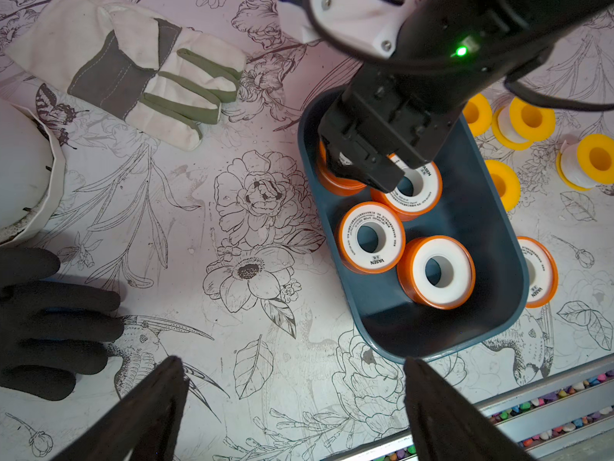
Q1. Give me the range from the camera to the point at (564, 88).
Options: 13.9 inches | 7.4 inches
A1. 13.9 inches

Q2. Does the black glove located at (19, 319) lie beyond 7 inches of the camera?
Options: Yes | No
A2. Yes

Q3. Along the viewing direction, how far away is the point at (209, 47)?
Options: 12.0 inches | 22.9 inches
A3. 12.0 inches

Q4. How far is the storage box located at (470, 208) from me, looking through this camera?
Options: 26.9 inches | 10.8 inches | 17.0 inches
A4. 10.8 inches

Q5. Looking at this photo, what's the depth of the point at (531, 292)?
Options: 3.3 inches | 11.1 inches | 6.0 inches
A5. 11.1 inches

